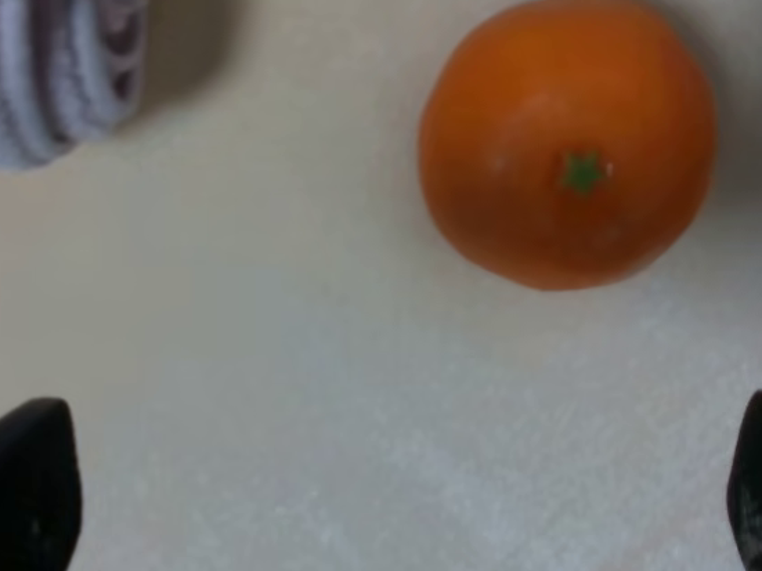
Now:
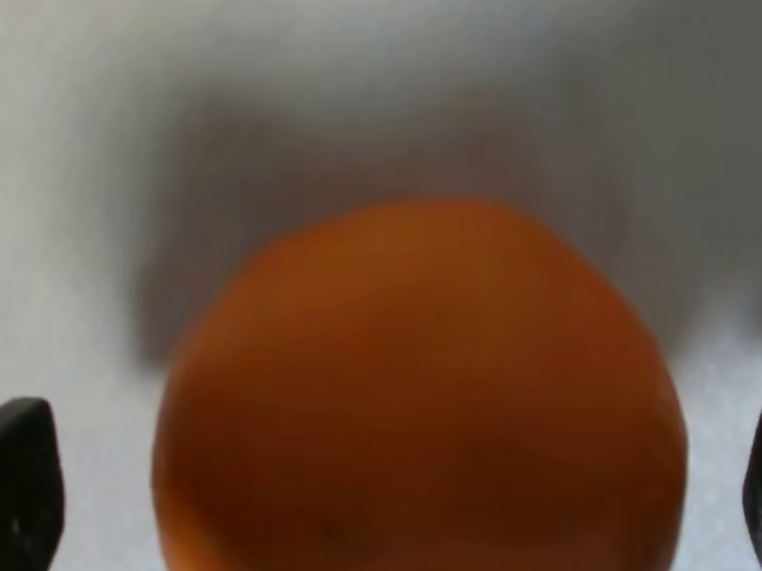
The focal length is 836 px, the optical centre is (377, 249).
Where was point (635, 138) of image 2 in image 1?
[689, 37]
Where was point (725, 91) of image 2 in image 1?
[745, 21]
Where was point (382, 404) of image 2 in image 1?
[554, 77]
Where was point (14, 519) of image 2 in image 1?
on the gripper
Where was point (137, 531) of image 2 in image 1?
[321, 235]
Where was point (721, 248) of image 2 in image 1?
[726, 120]
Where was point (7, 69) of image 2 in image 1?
out of view
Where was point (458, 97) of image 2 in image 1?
out of view
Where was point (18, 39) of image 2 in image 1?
out of view
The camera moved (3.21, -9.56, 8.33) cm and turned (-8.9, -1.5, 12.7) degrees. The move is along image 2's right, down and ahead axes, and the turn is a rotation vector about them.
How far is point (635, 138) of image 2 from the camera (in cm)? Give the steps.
Same point in image 1: (689, 37)
Lens distortion: small
With the camera's turn undone = (689, 37) rotated by (8.9, 1.5, -12.7) degrees = (661, -182)
Shift in y = -182 − 138 = -320 px
Pixels from centre = -182 − 249 = -431 px
Depth = (focal length × move down − pixels from centre × move ahead) ÷ shift = (836 × (-9.56) − (-431) × 8.33) ÷ (-320) = (-7992.16 − (-3590.23)) ÷ (-320) = -4401.93 ÷ (-320) = 13.8 cm
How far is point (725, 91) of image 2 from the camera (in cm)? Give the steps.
Same point in image 1: (745, 21)
Lens distortion: small
With the camera's turn undone = (745, 21) rotated by (8.9, 1.5, -12.7) degrees = (717, -215)
Shift in y = -215 − 91 = -306 px
Pixels from centre = -215 − 249 = -464 px
Depth = (focal length × move down − pixels from centre × move ahead) ÷ shift = (836 × (-9.56) − (-464) × 8.33) ÷ (-306) = (-7992.16 − (-3865.12)) ÷ (-306) = -4127.04 ÷ (-306) = 13.5 cm
